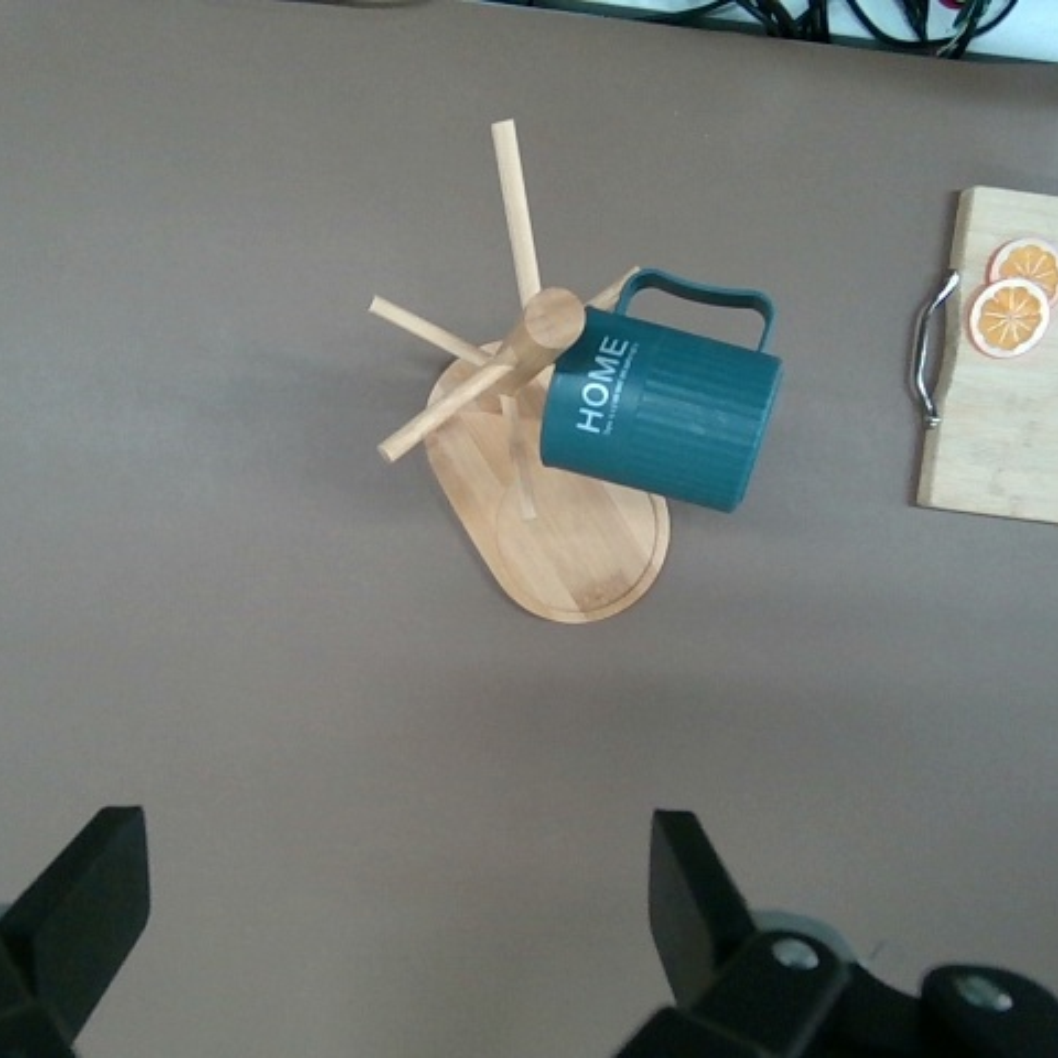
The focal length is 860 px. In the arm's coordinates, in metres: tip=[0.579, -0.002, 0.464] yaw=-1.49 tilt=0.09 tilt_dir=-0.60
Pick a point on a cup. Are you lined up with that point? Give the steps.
Cup: pixel (653, 408)
Spot straight below the gripper: (404, 611)
Gap right in the picture ≈ 0.116 m
Gap up in the picture ≈ 0.114 m
Picture right, in the arm's axes = (cos(yaw), sin(yaw)) = (cos(-1.49), sin(-1.49)) = (0.081, -0.997)
Picture up, in the arm's axes = (-sin(yaw), cos(yaw)) = (0.997, 0.081)
Move = gap right × picture right + gap up × picture up = 0.116 × (0.081, -0.997) + 0.114 × (0.997, 0.081) = (0.123, -0.106) m
New position = tip + move = (0.579, -0.002) + (0.123, -0.106) = (0.702, -0.108) m
Length of the move = √(0.123² + (-0.106)²) = 0.162 m
Lined up (within 0.02 m)? 0.162 ≥ 0.02, so no
